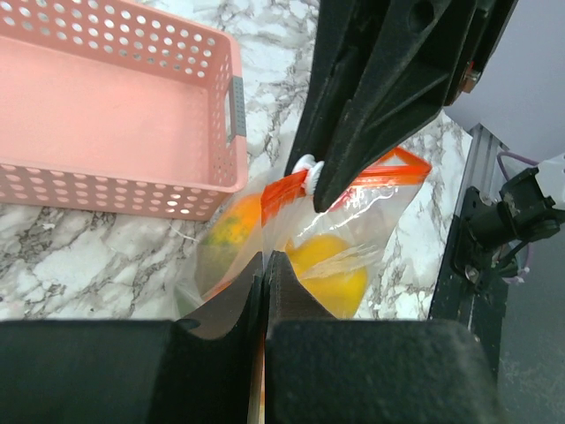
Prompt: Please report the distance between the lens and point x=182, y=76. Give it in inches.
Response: I'd say 16.9 in.

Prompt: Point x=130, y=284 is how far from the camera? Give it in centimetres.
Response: Looks like 31.2 cm.

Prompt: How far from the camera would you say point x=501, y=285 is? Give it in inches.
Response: 21.5 in, roughly.

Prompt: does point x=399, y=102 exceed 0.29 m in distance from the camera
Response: No

